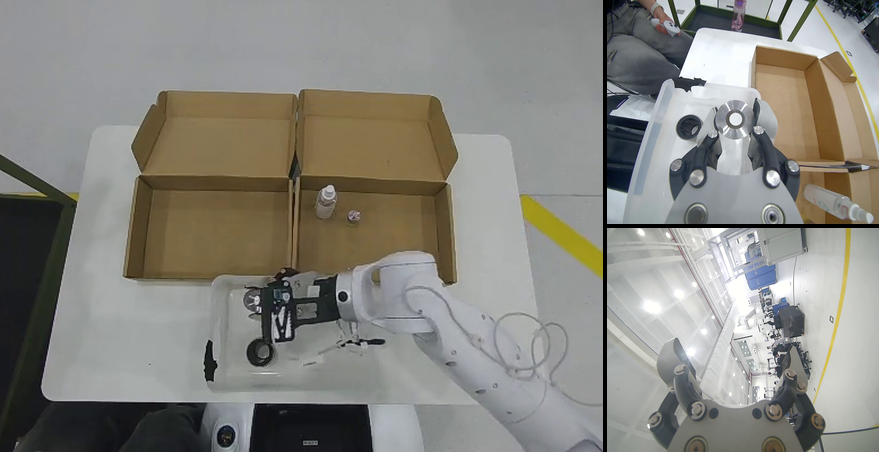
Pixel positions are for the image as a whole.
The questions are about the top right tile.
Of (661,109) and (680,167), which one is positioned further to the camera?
(661,109)

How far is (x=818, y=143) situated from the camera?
0.894 ft

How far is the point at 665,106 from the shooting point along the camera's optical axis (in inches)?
7.90

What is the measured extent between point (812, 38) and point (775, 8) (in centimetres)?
94.4

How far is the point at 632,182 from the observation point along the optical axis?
0.134 metres

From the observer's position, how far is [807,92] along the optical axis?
335mm

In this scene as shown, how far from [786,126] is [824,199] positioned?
0.565 ft

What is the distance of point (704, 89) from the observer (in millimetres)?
218

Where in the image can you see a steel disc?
[725, 130]

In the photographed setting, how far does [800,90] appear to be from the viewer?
335mm

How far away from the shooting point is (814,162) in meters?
0.196

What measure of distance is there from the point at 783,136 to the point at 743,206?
0.260 meters

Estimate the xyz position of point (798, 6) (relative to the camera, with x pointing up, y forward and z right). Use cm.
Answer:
(222.4, 198.9, 131.5)

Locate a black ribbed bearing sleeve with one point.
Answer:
[689, 126]

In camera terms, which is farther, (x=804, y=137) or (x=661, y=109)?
(x=804, y=137)

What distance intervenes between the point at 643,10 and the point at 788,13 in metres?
2.399

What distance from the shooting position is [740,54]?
14.58 inches

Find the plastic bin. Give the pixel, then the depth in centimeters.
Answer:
(660, 95), 18.6 centimeters

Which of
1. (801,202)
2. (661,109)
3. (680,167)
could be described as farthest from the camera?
(801,202)

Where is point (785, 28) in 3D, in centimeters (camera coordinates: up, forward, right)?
(133.2, 158.6, 77.4)

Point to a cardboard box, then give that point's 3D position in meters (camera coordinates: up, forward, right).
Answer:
(787, 110), at (-0.008, 0.304, 0.148)
